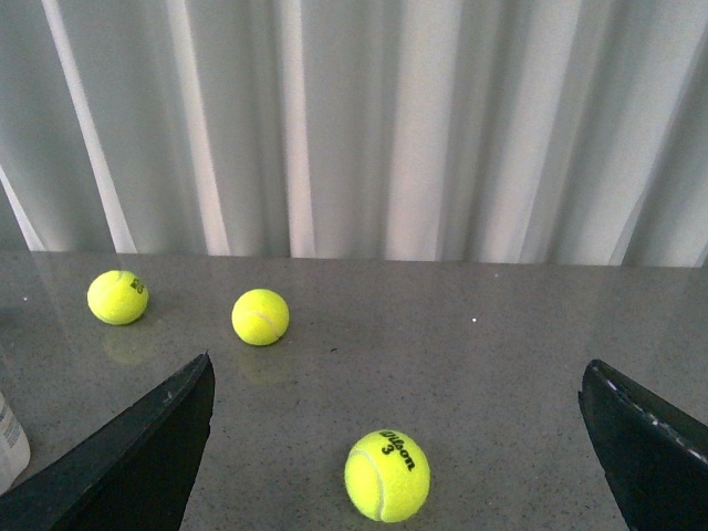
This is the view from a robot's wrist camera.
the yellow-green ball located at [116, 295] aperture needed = 6.7 cm
